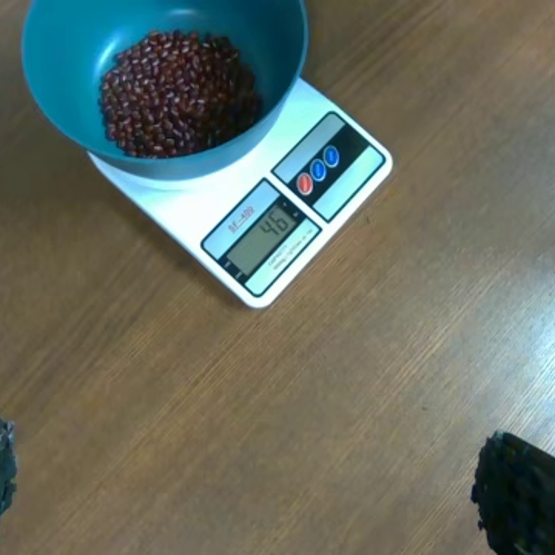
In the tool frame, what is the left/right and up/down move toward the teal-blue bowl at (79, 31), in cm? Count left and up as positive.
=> 11.6, 7.4
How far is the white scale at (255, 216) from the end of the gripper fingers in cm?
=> 26.6
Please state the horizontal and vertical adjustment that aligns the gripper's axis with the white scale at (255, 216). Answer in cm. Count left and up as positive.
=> -0.1, -4.3
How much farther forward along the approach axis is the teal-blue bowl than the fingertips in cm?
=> 30.0
